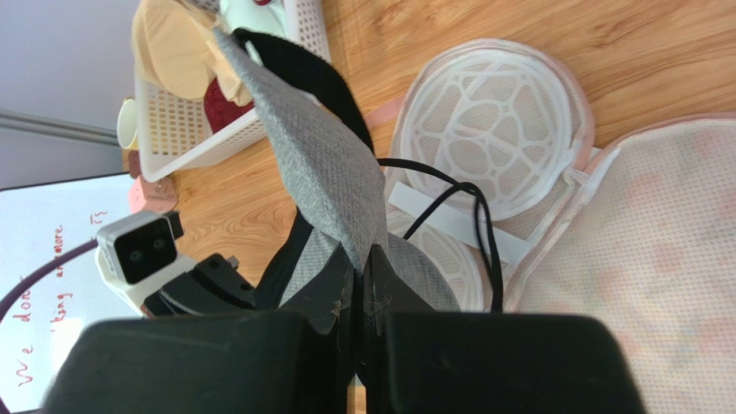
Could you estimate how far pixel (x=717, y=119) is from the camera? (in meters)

0.251

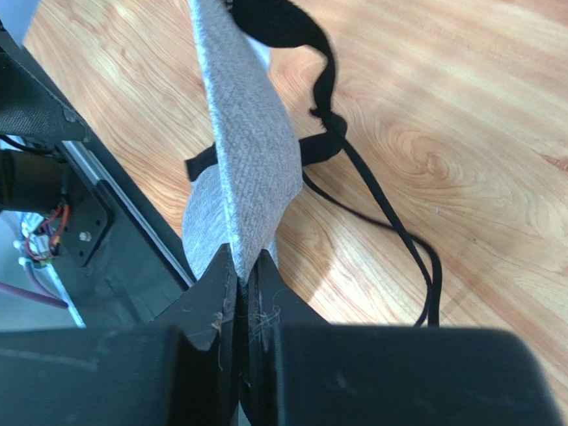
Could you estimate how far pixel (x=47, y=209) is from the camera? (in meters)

0.421

